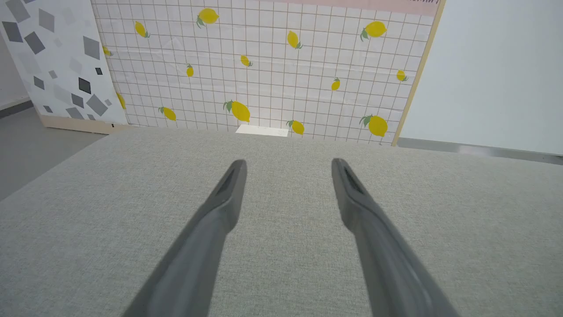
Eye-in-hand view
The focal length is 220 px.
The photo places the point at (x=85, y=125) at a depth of 100.2cm.
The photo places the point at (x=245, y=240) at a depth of 21.9cm.
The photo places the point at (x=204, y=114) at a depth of 90.8cm.
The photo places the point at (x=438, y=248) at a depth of 21.7cm.
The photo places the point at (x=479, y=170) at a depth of 35.3cm.
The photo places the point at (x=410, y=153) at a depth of 38.7cm.
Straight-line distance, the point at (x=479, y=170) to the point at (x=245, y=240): 40.0cm.
